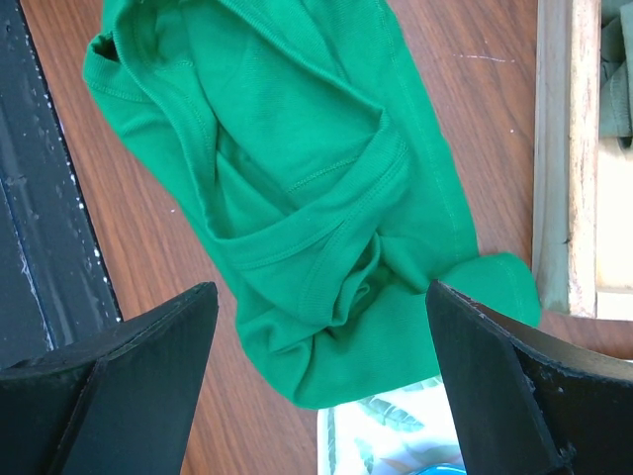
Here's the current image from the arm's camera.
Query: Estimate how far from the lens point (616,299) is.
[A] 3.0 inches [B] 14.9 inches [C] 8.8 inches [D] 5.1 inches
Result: C
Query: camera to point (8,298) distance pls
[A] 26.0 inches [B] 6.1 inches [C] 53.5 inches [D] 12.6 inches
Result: D
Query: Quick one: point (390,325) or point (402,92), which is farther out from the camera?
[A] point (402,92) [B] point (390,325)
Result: A
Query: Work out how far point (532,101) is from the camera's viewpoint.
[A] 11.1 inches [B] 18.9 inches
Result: A
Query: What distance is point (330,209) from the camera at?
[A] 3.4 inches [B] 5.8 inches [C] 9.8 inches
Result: C
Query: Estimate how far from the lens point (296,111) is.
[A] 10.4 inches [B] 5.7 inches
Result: A
